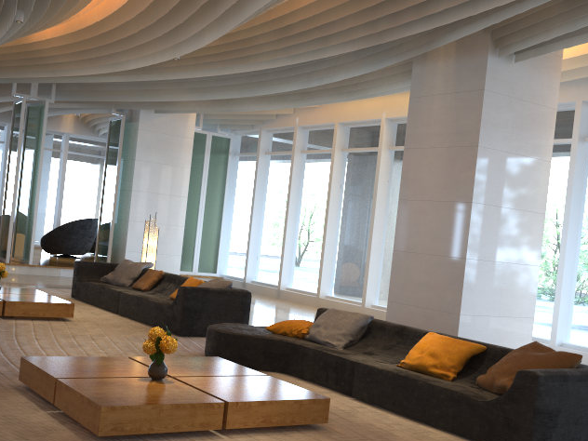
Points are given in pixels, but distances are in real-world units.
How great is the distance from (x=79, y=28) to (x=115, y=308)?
4117 mm

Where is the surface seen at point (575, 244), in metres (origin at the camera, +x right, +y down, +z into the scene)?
(3.80, 0.32, 10.95)

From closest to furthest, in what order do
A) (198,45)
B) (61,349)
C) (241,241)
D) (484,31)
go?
(61,349)
(484,31)
(198,45)
(241,241)

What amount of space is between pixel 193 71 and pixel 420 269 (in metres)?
5.04

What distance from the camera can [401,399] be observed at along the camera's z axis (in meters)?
6.21

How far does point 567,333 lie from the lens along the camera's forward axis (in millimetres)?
10938

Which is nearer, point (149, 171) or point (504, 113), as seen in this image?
point (504, 113)

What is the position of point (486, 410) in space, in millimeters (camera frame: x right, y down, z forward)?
(1302, 1290, 5496)

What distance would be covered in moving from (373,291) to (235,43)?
5182 mm

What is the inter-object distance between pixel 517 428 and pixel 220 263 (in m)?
14.0

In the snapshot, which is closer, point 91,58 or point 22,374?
point 22,374

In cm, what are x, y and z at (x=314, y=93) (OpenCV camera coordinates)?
(34, -206, 1347)

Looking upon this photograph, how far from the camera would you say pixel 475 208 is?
9059mm

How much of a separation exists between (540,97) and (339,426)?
5.46 metres

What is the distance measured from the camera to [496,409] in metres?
5.42

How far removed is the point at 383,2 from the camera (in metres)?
8.63

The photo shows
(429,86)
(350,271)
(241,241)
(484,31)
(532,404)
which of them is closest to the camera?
(532,404)

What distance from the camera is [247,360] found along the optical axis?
765cm

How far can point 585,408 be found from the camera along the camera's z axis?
5450 mm

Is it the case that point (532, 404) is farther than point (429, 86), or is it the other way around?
point (429, 86)

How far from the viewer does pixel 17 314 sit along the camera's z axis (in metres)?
9.49

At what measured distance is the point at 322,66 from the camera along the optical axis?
38.0ft

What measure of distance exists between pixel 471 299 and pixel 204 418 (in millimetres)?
4789
